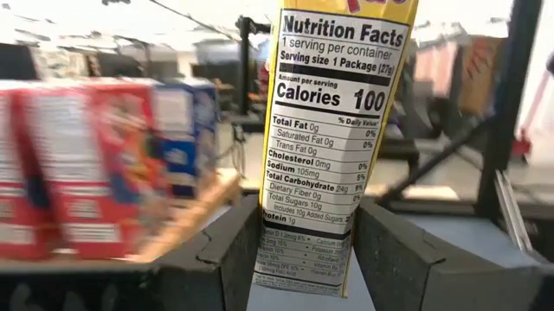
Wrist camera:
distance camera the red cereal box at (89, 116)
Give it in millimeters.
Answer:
Approximately 170 mm.
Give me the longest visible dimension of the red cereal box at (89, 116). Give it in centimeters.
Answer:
It comes to about 11.8 cm.
